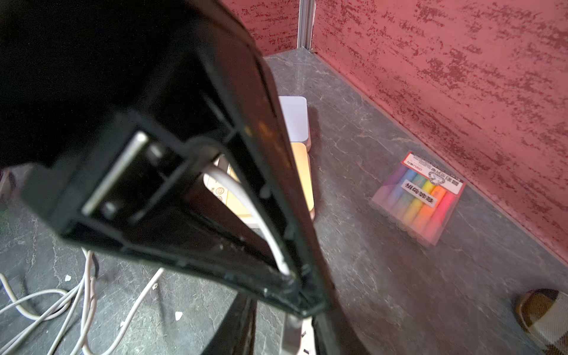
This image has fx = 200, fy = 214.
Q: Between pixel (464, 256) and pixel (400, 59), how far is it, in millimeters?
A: approx. 350 mm
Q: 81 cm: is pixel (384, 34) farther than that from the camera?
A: no
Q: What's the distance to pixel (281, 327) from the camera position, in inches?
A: approx. 9.0 in
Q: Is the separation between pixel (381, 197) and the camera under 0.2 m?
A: no
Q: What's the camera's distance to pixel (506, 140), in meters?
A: approx. 0.299 m
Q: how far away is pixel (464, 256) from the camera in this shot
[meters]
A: approx. 0.273 m
